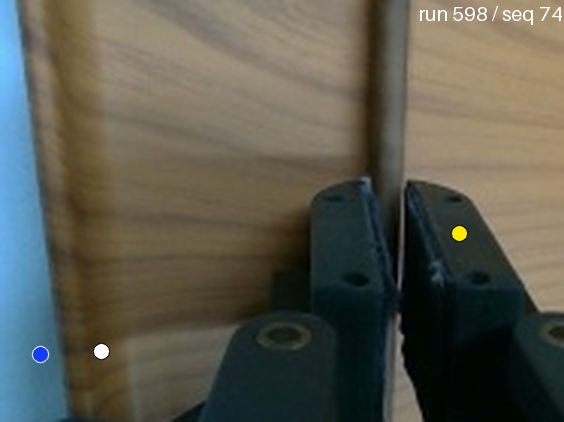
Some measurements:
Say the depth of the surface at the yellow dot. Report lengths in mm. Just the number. 82
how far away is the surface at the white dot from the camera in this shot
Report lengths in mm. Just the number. 95
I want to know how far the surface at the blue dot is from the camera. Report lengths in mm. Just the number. 96
